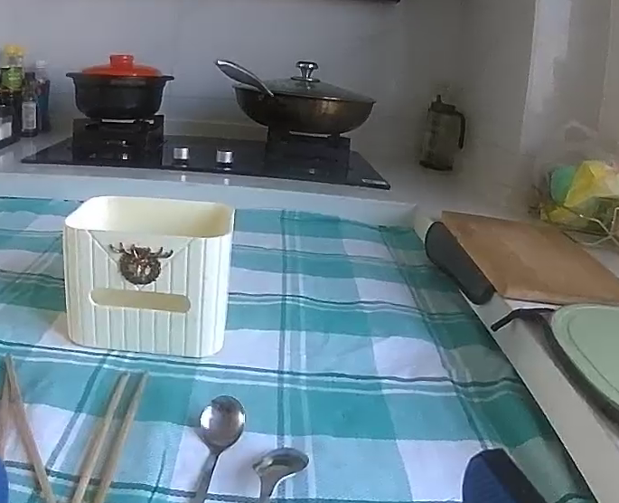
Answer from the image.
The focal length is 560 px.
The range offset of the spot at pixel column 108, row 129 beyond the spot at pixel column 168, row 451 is 79 cm.
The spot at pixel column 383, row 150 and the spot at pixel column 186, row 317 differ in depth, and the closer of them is the spot at pixel column 186, row 317.
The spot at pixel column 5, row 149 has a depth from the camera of 114 cm.
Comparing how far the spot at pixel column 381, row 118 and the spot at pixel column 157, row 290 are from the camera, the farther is the spot at pixel column 381, row 118.
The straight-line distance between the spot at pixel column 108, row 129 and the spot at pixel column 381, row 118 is 75 cm.
